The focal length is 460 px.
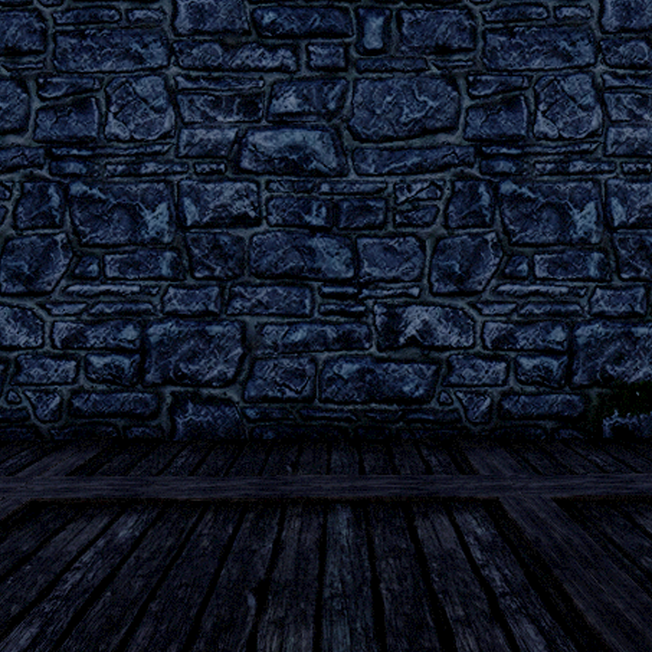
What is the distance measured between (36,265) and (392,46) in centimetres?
342

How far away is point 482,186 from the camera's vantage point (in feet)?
12.0

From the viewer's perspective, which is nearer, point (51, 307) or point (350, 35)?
point (350, 35)

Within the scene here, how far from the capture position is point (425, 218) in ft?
12.1

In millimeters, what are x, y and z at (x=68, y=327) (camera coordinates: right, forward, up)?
(-2096, 3877, 9)

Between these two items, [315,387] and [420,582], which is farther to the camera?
[315,387]

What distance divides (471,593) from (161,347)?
2.87 metres

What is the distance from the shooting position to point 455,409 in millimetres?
3833

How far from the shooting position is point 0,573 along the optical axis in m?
2.19

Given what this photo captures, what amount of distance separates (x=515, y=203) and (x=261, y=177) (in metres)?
2.11

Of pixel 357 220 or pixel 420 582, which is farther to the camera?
pixel 357 220

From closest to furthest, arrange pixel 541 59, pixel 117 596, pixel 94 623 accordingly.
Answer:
pixel 94 623
pixel 117 596
pixel 541 59

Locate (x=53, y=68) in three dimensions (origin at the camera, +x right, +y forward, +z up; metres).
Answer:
(-2.22, 3.69, 2.12)

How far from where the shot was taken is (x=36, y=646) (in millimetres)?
1759

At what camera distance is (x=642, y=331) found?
147 inches

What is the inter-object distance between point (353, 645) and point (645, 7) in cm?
486

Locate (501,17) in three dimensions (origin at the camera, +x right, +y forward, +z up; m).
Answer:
(1.45, 3.53, 2.55)

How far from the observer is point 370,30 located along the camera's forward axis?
11.7ft

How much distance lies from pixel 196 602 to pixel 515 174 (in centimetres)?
356

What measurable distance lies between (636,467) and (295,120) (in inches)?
143

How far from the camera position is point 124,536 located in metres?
2.47

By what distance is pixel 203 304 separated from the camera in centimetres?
382

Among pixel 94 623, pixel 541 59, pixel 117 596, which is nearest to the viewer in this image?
pixel 94 623
